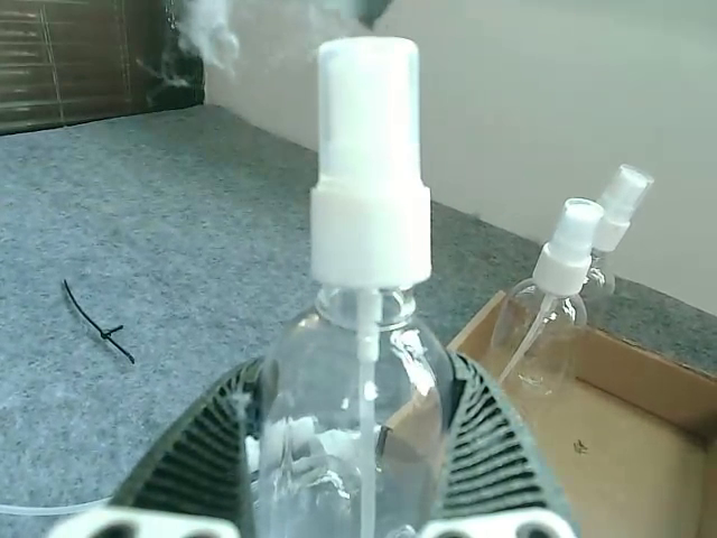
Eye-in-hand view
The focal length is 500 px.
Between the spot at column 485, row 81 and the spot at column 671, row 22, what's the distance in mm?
150 mm
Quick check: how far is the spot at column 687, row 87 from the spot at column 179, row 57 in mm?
604 mm
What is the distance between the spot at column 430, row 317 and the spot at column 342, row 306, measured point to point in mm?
276 mm
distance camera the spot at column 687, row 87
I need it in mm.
373 mm
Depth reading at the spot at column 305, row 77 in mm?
591 mm
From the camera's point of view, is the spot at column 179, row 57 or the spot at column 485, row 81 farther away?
the spot at column 179, row 57
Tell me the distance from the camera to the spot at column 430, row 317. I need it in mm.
371 mm
